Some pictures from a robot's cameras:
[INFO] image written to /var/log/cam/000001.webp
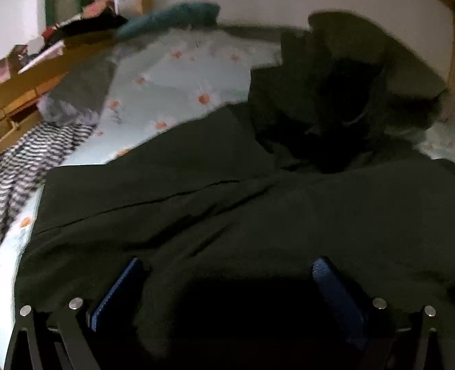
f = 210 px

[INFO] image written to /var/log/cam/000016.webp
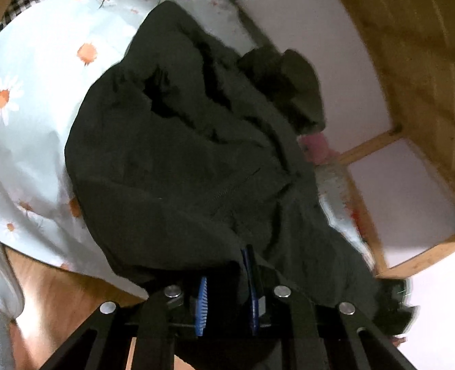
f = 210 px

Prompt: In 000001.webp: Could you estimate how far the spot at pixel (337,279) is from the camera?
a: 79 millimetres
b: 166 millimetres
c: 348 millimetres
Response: a

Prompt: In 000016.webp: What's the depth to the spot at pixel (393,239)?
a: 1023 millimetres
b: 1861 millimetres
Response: a

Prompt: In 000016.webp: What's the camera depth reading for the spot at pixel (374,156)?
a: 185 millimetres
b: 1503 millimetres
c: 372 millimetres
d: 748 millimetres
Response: b

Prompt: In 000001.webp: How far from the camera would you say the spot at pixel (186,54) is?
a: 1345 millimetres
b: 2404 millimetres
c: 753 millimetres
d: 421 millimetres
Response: d

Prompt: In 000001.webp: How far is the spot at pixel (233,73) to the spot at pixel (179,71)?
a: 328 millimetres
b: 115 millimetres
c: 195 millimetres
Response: b

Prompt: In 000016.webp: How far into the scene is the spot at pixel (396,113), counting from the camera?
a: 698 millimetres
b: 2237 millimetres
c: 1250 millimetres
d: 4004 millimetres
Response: c

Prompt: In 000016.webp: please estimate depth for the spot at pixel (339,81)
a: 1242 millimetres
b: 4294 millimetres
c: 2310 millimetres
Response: a

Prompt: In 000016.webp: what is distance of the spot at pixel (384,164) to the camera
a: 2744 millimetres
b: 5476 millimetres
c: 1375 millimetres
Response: c

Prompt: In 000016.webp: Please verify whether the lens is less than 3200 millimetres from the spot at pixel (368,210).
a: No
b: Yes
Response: b

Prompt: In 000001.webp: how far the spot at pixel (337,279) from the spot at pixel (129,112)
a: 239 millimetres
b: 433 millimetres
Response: b

